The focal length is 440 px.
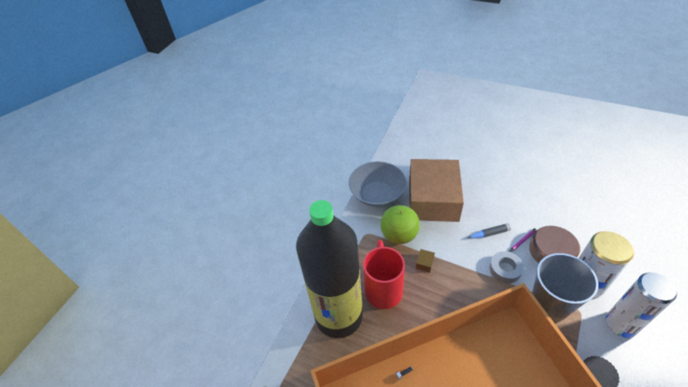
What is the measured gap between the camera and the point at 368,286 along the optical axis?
76.3cm

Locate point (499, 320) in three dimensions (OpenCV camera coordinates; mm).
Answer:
(274, 224, 769)

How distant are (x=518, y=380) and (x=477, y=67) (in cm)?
227.7

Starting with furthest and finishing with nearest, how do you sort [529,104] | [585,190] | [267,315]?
[267,315], [529,104], [585,190]

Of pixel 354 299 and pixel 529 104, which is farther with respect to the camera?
pixel 529 104

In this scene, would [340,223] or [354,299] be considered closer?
[340,223]

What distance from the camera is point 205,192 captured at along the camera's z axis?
2.120 metres

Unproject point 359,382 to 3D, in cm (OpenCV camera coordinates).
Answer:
(2.6, 31.0, 71.6)

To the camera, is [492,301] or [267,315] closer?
[492,301]

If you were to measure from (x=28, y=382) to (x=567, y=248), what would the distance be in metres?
1.820

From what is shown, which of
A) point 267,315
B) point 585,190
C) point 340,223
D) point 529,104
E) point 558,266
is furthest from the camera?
point 267,315

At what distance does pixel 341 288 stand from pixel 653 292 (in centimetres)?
46.2

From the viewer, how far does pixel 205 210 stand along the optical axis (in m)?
2.047

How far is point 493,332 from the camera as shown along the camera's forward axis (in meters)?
0.756

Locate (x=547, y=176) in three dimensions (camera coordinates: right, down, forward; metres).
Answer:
(0.458, -0.037, 0.982)

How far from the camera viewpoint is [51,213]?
6.871 ft

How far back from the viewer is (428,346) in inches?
29.42

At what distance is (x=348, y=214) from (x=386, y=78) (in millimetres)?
1850

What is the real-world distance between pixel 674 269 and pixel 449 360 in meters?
0.468

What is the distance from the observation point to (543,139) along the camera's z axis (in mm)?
1061

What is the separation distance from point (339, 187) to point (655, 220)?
136.4 cm

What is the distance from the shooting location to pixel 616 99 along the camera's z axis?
7.772 ft

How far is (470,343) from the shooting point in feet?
2.448
